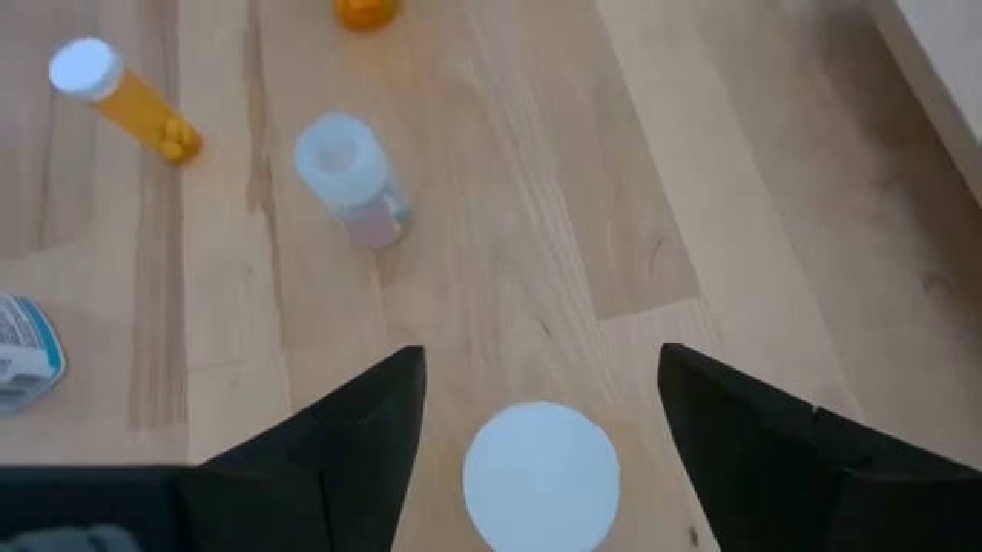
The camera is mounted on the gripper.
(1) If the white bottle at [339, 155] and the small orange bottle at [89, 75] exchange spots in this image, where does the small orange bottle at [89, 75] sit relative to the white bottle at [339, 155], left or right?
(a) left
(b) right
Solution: b
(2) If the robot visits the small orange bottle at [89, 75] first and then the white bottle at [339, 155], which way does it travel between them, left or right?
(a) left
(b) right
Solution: b
